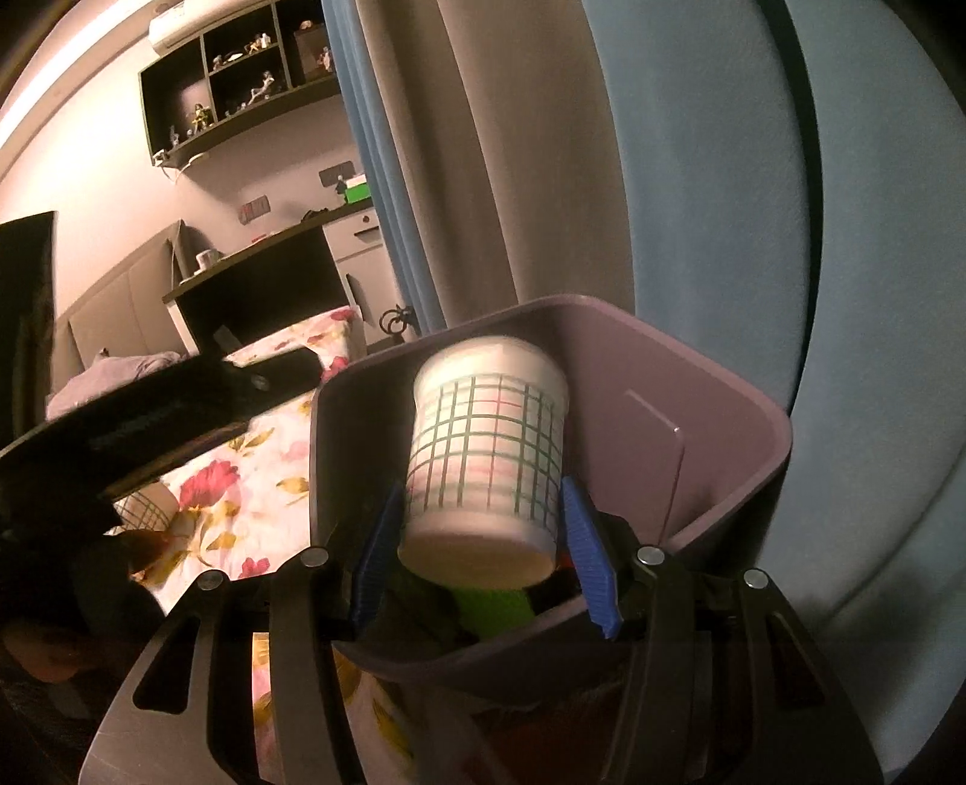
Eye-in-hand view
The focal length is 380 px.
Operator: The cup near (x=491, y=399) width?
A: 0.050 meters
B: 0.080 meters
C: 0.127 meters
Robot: A
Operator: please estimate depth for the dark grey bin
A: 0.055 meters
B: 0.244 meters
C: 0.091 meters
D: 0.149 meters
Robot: B
